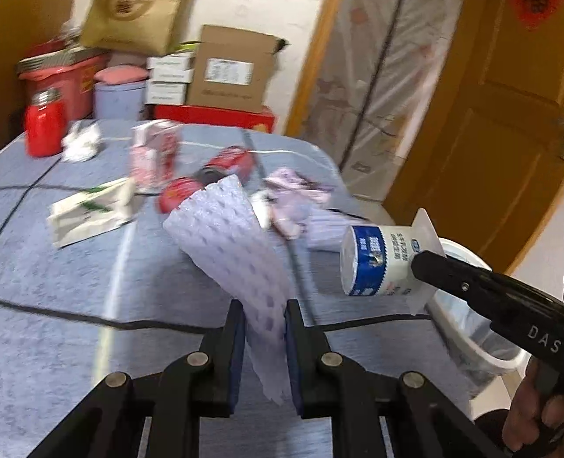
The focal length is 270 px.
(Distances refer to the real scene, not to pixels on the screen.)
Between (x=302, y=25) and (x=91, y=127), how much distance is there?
33.66 inches

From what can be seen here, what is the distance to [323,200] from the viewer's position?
295mm

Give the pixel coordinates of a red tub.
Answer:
(59, 76)

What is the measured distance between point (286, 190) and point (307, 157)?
0.21 meters

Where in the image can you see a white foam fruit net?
(225,238)

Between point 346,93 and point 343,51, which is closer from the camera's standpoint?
point 343,51

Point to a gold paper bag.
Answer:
(138,1)

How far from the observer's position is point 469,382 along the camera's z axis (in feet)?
0.75

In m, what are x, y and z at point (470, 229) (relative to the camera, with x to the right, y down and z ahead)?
(0.743, -0.005, 0.874)

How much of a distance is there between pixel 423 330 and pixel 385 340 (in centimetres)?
5.9

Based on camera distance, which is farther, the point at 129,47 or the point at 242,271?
the point at 129,47

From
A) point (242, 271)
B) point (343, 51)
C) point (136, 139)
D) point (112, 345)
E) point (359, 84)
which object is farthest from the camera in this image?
point (359, 84)

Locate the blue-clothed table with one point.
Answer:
[28, 325]

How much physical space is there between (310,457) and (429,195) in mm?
1367

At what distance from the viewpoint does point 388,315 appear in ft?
0.75

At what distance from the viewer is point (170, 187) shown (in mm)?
229

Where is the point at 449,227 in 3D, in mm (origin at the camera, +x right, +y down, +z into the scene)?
(733, -10, 1015)

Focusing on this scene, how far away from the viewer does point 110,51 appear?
66.6 centimetres

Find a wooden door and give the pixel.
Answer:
[510,107]

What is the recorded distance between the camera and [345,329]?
0.680 ft

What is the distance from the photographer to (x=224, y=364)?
0.08 meters

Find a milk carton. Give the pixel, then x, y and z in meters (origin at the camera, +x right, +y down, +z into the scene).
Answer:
(151, 155), at (-0.140, -0.081, 0.259)

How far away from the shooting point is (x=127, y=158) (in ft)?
1.08
